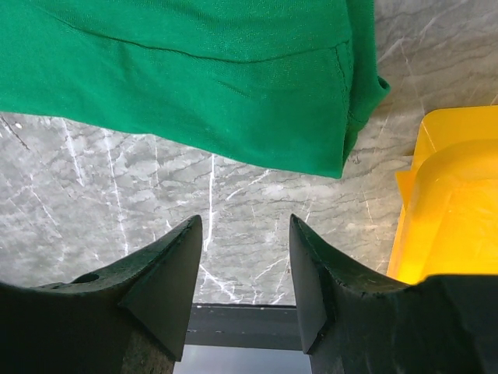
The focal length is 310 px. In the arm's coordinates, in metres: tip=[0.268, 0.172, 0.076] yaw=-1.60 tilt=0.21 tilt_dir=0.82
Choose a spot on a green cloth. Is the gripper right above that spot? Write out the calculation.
Green cloth: pixel (268, 83)
Spot straight below the gripper: (258, 168)
Error right in the picture ≈ 0.006 m
Error up in the picture ≈ 0.056 m
Picture right, in the arm's axes = (cos(yaw), sin(yaw)) = (cos(-1.60), sin(-1.60)) = (-0.029, -1.000)
Picture up, in the arm's axes = (-sin(yaw), cos(yaw)) = (1.000, -0.029)
Move = error right × picture right + error up × picture up = 0.006 × (-0.029, -1.000) + 0.056 × (1.000, -0.029) = (0.056, -0.008) m
New position = tip + move = (0.268, 0.172) + (0.056, -0.008) = (0.324, 0.164) m
Length of the move = √(0.056² + (-0.008)²) = 0.057 m
Lined up (within 0.02 m)? 0.057 ≥ 0.02, so no
